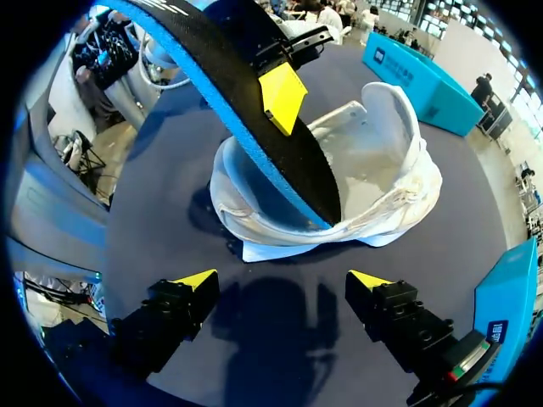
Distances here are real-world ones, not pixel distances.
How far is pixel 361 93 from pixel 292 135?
369mm

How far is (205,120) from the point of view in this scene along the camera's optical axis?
10.52 inches

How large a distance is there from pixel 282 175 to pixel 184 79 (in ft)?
1.71

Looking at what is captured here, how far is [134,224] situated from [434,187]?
0.40 metres

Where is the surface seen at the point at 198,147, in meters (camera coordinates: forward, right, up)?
(0.242, -0.130, 0.095)

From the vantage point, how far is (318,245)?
0.19m

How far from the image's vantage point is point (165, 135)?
25.5cm

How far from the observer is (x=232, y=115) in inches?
2.24

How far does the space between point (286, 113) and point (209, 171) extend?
17.6cm

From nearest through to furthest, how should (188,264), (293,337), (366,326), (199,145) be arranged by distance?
1. (366,326)
2. (293,337)
3. (188,264)
4. (199,145)

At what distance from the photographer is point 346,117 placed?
0.421 ft

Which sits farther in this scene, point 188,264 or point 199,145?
point 199,145

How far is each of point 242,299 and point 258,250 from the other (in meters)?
0.06

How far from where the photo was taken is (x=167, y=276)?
6.66 inches

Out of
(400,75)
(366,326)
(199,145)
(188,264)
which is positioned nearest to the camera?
(366,326)

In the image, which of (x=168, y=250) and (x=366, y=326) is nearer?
(x=366, y=326)

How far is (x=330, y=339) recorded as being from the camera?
0.495 ft

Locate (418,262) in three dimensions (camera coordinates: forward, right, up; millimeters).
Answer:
(185, 185, -74)

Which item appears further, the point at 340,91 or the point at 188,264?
the point at 340,91

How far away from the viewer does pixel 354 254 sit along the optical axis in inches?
7.45

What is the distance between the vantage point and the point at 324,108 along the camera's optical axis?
0.29 metres

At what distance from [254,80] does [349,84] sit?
39.8 centimetres

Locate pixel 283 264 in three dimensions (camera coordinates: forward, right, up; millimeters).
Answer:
(184, 0, -59)
